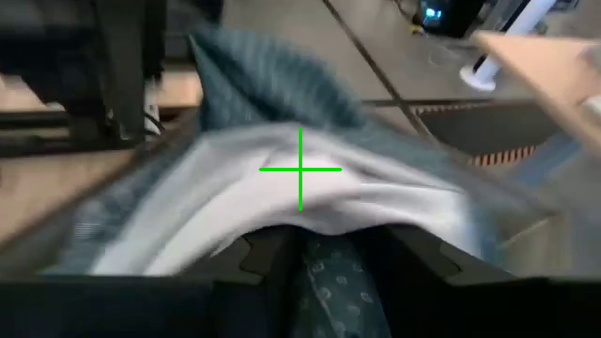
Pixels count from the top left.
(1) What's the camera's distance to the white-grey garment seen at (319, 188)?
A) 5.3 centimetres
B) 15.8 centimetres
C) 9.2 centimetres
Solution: C
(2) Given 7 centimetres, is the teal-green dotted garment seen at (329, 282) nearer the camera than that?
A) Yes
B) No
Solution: B
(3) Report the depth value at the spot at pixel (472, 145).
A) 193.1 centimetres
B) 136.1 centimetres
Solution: A
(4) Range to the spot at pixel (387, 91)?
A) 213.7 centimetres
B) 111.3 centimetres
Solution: A
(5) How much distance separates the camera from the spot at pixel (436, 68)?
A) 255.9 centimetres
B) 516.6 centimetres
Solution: A
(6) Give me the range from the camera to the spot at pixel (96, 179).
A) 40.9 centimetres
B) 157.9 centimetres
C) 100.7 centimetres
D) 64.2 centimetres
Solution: A
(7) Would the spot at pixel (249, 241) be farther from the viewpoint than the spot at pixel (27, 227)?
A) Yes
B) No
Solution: B
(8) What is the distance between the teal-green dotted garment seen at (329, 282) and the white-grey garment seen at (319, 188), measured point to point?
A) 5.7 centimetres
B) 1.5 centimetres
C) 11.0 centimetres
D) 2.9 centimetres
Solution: D
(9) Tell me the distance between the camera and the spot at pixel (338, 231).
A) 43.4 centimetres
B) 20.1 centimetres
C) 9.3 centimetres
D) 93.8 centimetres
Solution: C
